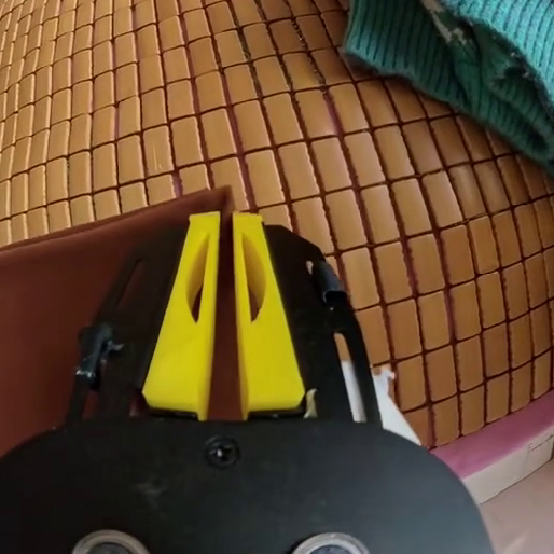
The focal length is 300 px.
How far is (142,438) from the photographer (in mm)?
50

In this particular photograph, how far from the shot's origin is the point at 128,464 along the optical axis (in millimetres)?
46

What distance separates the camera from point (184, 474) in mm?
47

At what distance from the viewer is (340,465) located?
0.167ft

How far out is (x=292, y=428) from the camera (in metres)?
0.055

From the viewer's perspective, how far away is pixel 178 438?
51 mm

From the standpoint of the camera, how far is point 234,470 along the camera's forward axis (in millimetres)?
49

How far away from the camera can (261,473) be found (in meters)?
0.049
